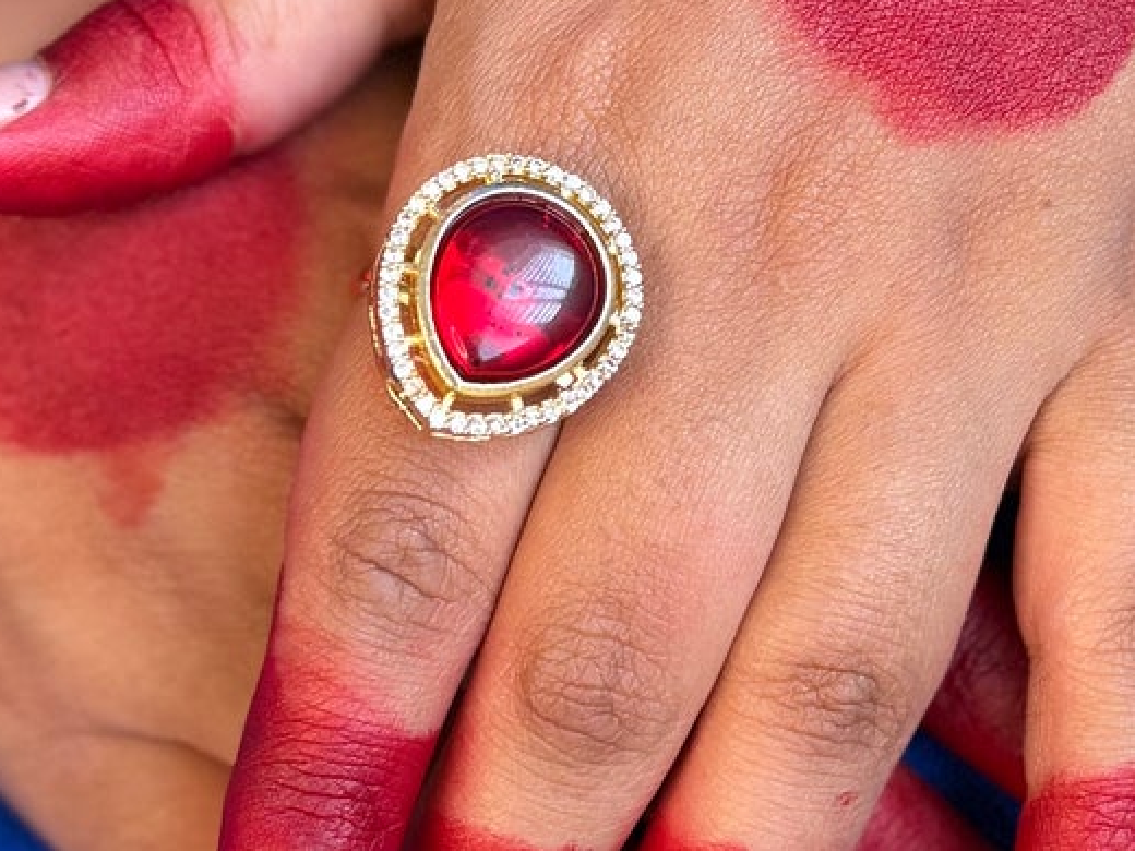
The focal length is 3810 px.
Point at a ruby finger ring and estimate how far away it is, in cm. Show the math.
Location: (503, 297)
Opposite edges: (439, 437), (566, 169)
Size in pixels = √((566 − 439)² + (437 − 169)²) = 297 px
Physical size ≈ 2.4 cm
Depth = focal length × physical size ÷ size in pixels = 3810 × 2.4 ÷ 297 = 30.8 cm
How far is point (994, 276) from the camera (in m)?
0.309
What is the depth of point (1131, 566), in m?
0.305
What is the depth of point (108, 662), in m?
0.326
